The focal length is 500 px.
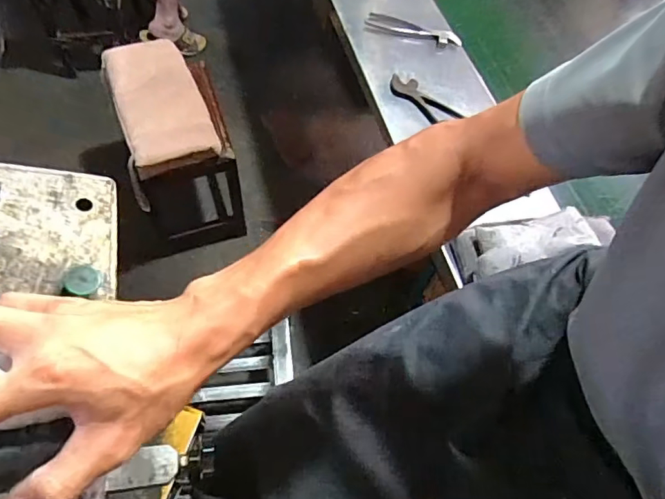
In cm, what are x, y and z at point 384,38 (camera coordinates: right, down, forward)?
(10.7, -43.8, 100.7)

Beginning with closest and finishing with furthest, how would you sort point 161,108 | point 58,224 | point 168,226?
1. point 58,224
2. point 161,108
3. point 168,226

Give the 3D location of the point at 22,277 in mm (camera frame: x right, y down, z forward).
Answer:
(-368, 32, 590)

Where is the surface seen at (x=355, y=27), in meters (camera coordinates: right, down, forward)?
(0.049, -0.466, 1.015)

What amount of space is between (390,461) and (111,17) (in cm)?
180.4

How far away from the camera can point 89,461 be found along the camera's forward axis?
273 millimetres

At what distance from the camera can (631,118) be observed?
0.884ft

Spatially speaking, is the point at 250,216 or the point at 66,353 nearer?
the point at 66,353

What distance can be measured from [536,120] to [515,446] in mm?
360

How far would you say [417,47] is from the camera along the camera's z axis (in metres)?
0.99

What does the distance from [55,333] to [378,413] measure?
1.207 ft

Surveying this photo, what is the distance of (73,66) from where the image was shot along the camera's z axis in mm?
1810

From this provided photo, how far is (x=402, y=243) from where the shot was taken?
14.09 inches

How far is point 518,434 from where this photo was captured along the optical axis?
530mm

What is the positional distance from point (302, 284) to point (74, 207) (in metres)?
0.48

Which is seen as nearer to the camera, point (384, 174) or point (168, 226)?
point (384, 174)

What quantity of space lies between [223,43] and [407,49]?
4.046 feet

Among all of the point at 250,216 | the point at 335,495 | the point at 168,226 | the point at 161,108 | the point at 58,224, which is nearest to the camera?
the point at 335,495

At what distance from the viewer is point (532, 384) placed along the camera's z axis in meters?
0.54

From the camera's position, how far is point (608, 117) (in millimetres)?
276

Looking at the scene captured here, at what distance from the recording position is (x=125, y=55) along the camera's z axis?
4.055 feet

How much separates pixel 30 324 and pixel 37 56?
6.144 feet

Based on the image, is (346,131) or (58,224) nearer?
(58,224)
